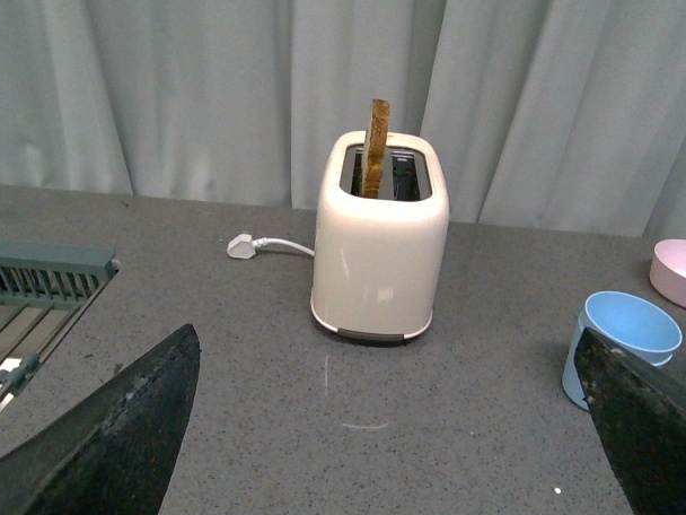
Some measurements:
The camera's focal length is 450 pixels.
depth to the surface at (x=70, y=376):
43.7 centimeters
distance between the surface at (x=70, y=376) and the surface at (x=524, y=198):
63.3 centimeters
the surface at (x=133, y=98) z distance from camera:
67.9 centimeters
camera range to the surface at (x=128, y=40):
62.9 centimeters
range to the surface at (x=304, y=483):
35.7 centimeters
